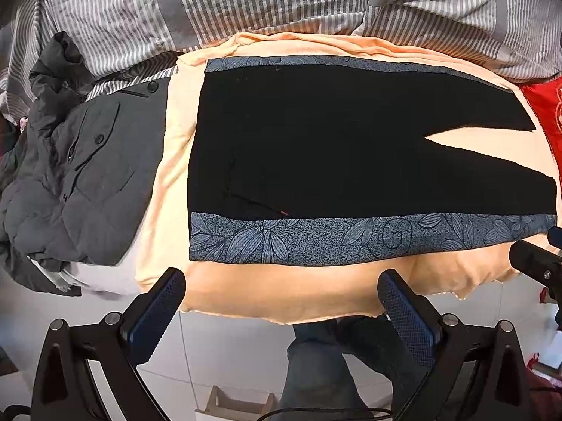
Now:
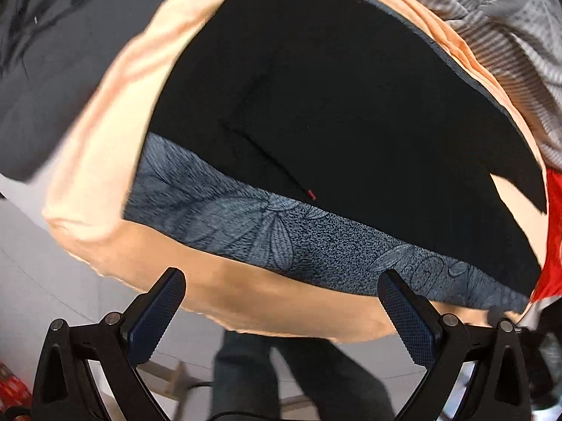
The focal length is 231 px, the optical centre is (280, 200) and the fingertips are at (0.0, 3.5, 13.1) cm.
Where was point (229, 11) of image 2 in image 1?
[203, 123]
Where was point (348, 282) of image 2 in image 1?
[331, 256]
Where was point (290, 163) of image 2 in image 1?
[266, 201]
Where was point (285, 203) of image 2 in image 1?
[272, 223]
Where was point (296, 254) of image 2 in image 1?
[288, 248]
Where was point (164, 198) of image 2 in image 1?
[209, 242]
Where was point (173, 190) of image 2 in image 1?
[213, 236]
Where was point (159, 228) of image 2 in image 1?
[211, 258]
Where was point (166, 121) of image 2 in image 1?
[196, 203]
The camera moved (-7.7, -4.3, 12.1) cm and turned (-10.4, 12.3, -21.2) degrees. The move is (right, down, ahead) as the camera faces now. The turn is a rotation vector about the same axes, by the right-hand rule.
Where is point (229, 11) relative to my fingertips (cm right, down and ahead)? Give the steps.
In image 1: (203, 123)
Lens distortion: too large to triangulate
Depth ≈ 15.8 cm
Right of the camera ≈ -4.7 cm
Down from the camera ≈ -17.7 cm
Offset = (right, down, depth) - fingertips = (-4.7, -17.7, 15.8) - (0.0, 3.5, 13.1) = (-4.7, -21.2, 2.7) cm
Between the fingers? no
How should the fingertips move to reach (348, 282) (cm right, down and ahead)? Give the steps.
In image 1: (331, 256)
Lens distortion: small
With the camera's turn undone = (331, 256) rotated by (10.4, -12.3, 21.2) degrees = (266, 218)
Parallax in x = 266 - 348 = -82 px
Pixels from centre = 266 - 280 = -14 px
Depth = (focal length * move right - pixels from centre * move ahead) / parallax = (231 * (-7.7) - (-14) * 12.1) / (-82) = (-1778.7 - (-169.4)) / (-82) = -1609.3 / (-82) = 19.6 cm
Right of the camera ≈ 6.3 cm
Down from the camera ≈ 7.5 cm
Offset = (right, down, depth) - fingertips = (6.3, 7.5, 19.6) - (0.0, 3.5, 13.1) = (6.3, 4.0, 6.5) cm
Between the fingers? no
